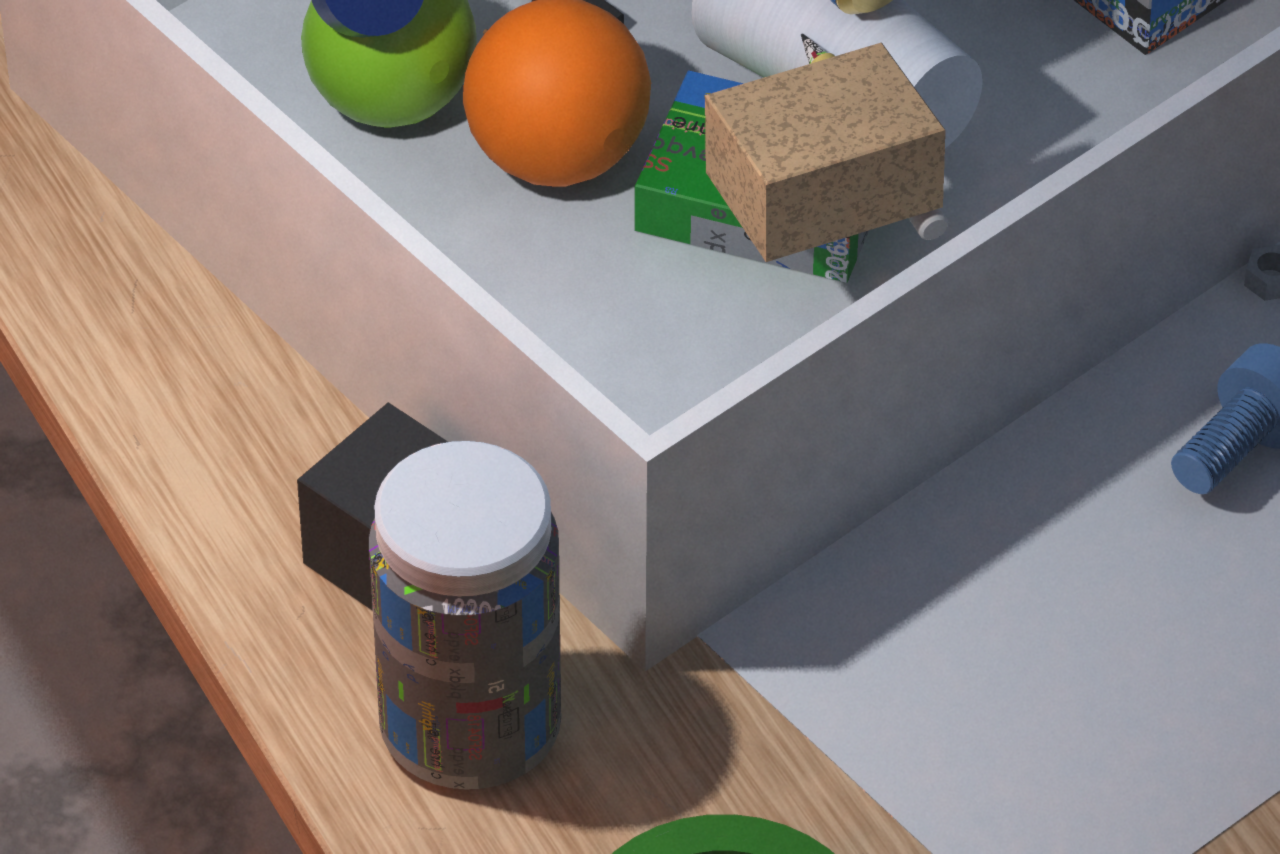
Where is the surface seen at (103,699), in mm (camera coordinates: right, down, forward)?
(-289, 147, 2691)

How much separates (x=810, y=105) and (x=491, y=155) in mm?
162

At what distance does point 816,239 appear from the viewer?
1885 mm

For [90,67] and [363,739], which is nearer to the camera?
[363,739]

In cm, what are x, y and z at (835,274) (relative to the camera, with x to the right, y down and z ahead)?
(7.7, -6.0, 198.0)

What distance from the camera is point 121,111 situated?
6.484ft

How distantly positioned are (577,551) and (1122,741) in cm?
21.3

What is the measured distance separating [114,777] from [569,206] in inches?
29.43

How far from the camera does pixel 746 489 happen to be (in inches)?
71.93

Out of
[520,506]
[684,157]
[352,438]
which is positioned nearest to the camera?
[520,506]

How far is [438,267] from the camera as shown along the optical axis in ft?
5.996

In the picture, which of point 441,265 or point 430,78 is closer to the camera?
point 441,265

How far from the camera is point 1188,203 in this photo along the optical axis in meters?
1.928

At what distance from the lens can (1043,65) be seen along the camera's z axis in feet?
6.765

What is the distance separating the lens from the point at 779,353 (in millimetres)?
1801

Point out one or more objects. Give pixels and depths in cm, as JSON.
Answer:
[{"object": "box", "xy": [824, 151], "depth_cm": 186.6}]

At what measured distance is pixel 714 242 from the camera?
1.989 meters

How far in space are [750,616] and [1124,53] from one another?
0.337 metres
